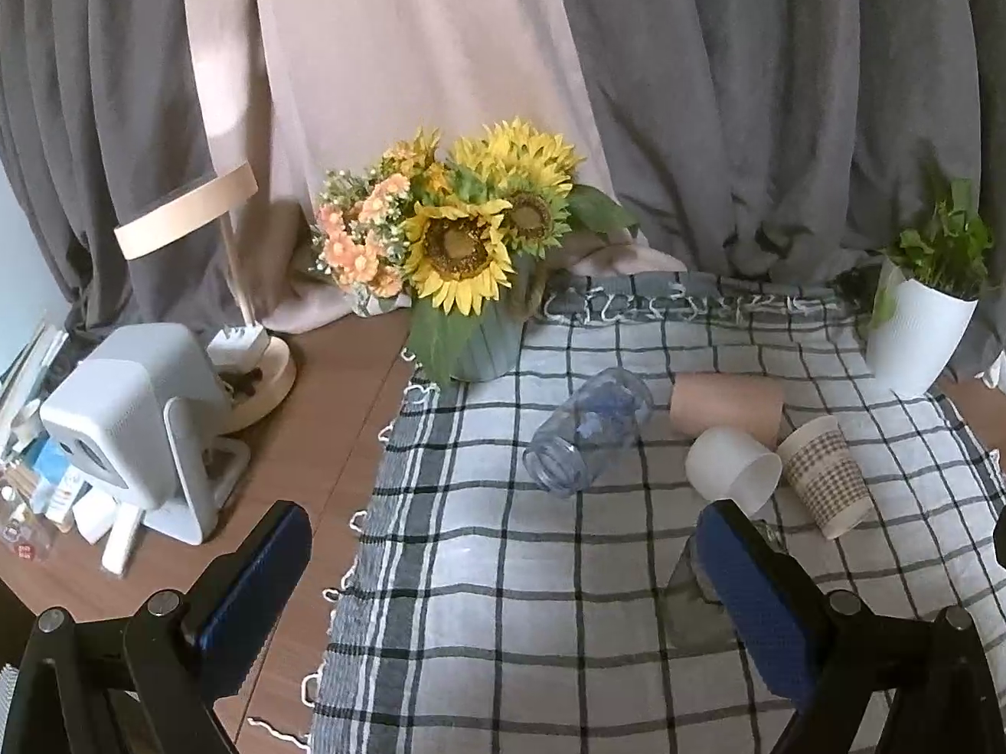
width across the plastic bottle at [604, 416] ... 6.2 cm
d(the plastic bottle at [604, 416], the white pot at [901, 350]) ... 39.2 cm
est. length of the plastic bottle at [604, 416] ... 12.9 cm
